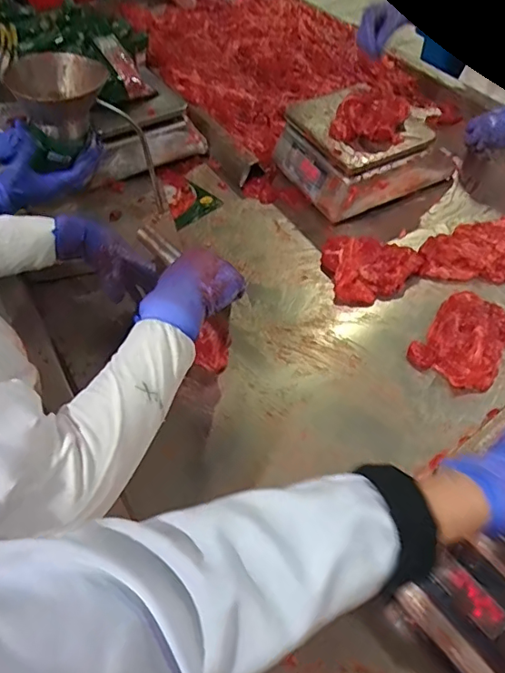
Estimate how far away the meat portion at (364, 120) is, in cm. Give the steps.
Endpoints: (334, 116), (408, 116)
Real size ≈ 12.9 cm
Apparent size = 408 - 334 = 74 px
Focal length ≈ 520 px
Depth = focal length * real size / apparent size = 520 * 12.9 / 74 = 90.6 cm
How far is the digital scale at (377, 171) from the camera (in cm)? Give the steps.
Endpoints: (285, 176), (424, 119)
Real size ≈ 28.1 cm
Apparent size = sqrt((424 - 285)^2 + (176 - 119)^2) = 150 px
Depth = focal length * real size / apparent size = 520 * 28.1 / 150 = 97.4 cm
